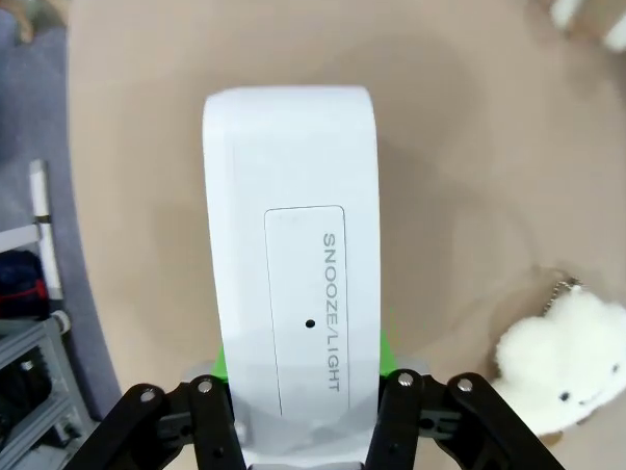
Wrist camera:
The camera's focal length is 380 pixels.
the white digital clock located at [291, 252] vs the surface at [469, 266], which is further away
the surface at [469, 266]
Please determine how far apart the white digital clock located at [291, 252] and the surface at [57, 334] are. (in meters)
1.369m
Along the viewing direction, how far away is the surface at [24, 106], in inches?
41.8in
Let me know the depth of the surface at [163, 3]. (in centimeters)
15.5cm
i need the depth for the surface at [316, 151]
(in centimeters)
9.6cm
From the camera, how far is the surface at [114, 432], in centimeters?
8.2cm
